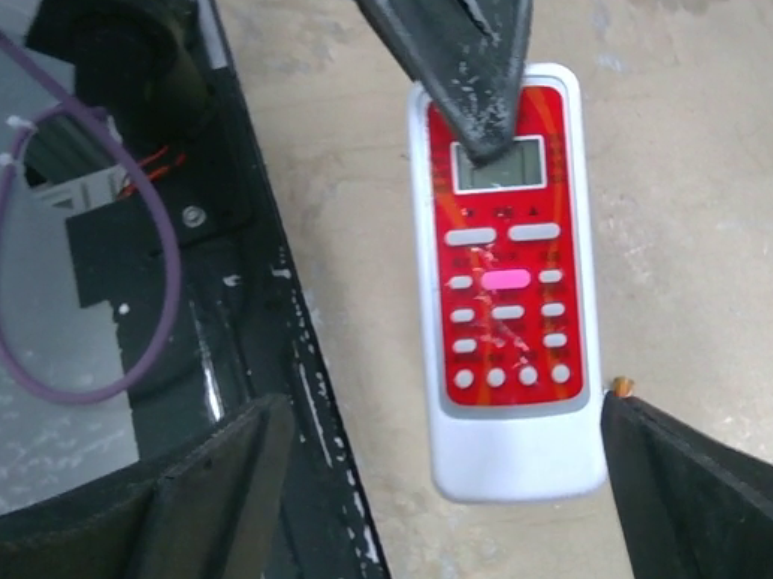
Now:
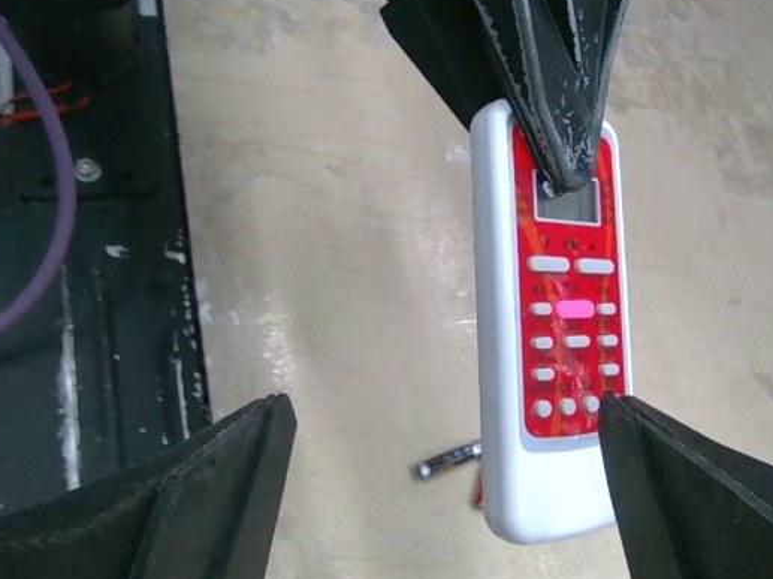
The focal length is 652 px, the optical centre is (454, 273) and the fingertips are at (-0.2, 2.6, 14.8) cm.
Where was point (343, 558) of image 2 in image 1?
[484, 523]
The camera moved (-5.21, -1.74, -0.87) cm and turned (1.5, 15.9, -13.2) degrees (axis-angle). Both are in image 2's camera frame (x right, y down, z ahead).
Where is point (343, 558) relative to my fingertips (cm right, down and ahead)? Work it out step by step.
Same point in image 1: (484, 523)
Lens distortion: small
Without the rotation = (484, 523) rotated by (-1.5, -15.9, 13.2) degrees = (237, 532)
Shift in x = 237 − 343 = -106 px
Pixels from centre = 237 − 454 = -217 px
Depth = (focal length × move right − pixels from centre × move ahead) ÷ shift = (652 × (-5.21) − (-217) × (-0.87)) ÷ (-106) = (-3396.92 − 188.79) ÷ (-106) = -3585.71 ÷ (-106) = 33.8 cm
Right of the camera ≈ -5.9 cm
Down from the camera ≈ 14.9 cm
Offset = (right, down, depth) − fingertips = (-5.9, 14.9, 33.8) − (-0.2, 2.6, 14.8) = (-5.7, 12.3, 19.0) cm
Would closing now pinch that exact spot? no
